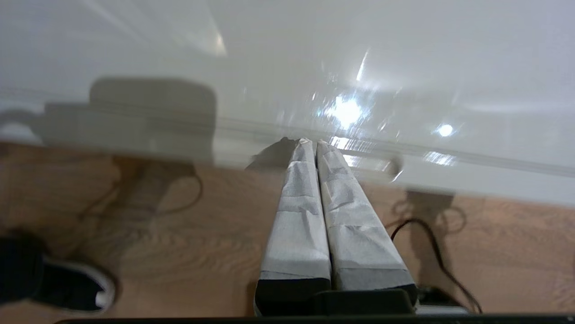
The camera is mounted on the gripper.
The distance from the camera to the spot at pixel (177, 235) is 29 inches.
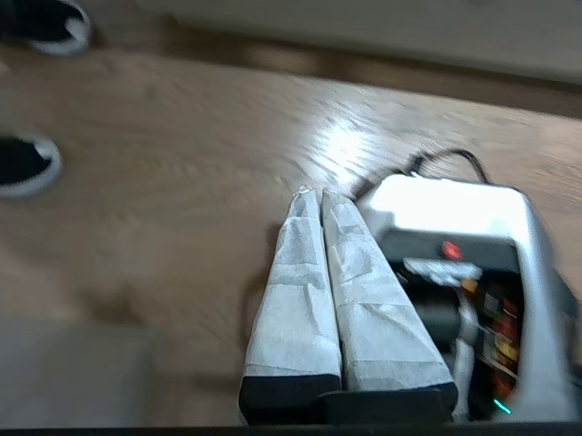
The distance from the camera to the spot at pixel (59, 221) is 33 inches.
